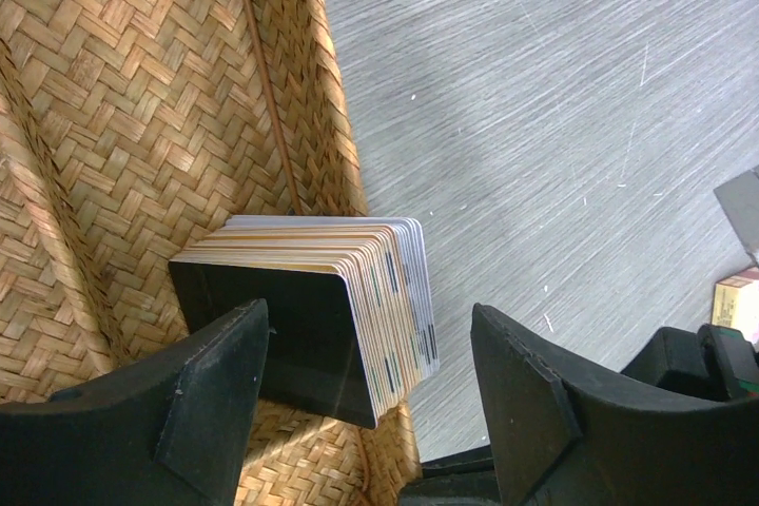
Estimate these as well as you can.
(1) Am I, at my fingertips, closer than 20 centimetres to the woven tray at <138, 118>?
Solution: yes
